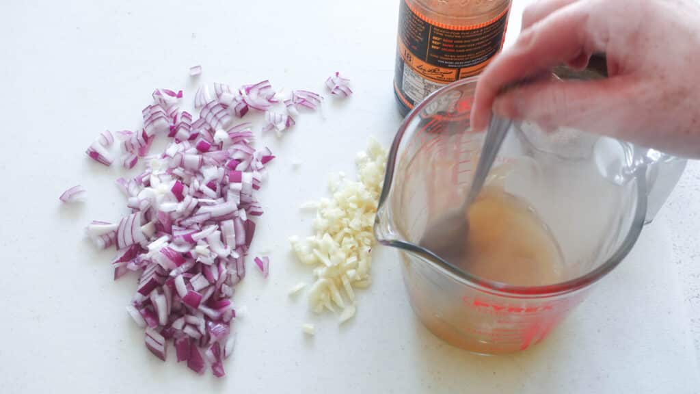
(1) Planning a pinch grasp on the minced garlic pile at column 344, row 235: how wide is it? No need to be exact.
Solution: 2 in
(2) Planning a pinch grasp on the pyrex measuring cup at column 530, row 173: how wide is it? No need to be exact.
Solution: 6 in
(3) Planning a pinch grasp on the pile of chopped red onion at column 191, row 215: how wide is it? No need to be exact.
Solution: 4 in
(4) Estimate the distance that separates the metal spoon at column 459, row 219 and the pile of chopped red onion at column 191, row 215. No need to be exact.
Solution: 6 in
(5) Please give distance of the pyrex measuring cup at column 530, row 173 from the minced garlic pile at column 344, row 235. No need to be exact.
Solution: 4 in
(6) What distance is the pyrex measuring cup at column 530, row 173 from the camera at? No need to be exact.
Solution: 21 in
